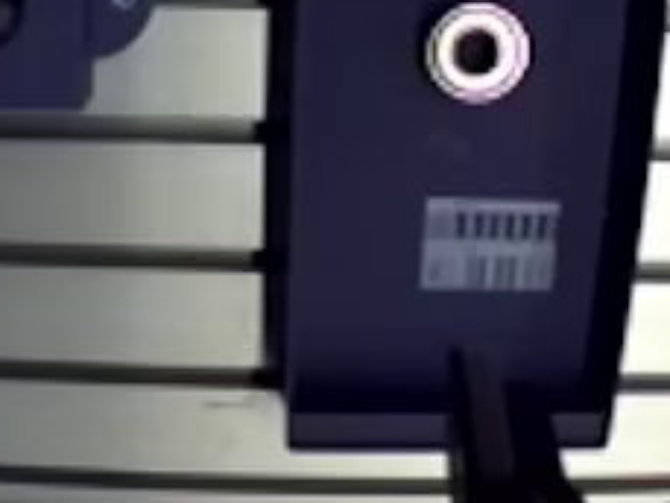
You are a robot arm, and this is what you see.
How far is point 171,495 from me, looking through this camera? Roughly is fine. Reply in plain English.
Roughly 46cm.
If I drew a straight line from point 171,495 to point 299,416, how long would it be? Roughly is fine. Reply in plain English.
roughly 8cm
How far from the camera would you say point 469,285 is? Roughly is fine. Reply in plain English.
Roughly 42cm from the viewpoint.
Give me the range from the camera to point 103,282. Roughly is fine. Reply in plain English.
I'd estimate 42cm.
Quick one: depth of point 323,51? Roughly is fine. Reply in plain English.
I'd say 39cm.
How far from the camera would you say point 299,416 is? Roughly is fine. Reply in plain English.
Close to 42cm.
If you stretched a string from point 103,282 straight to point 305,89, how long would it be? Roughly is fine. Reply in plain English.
~11cm
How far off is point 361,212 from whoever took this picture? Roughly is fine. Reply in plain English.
The depth is 41cm.
